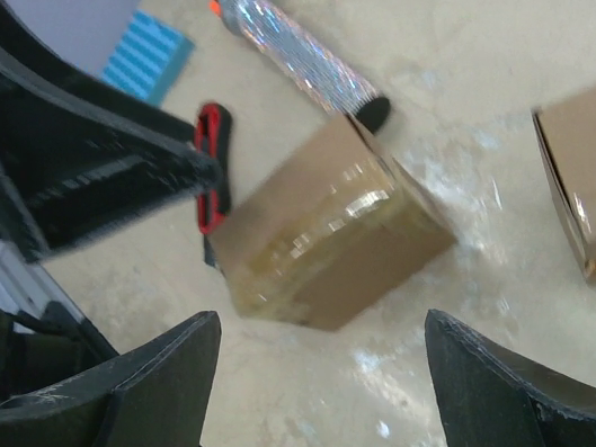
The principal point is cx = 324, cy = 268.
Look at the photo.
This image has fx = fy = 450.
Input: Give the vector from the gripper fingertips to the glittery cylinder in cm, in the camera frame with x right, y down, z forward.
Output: (1.4, -14.8, 17.6)
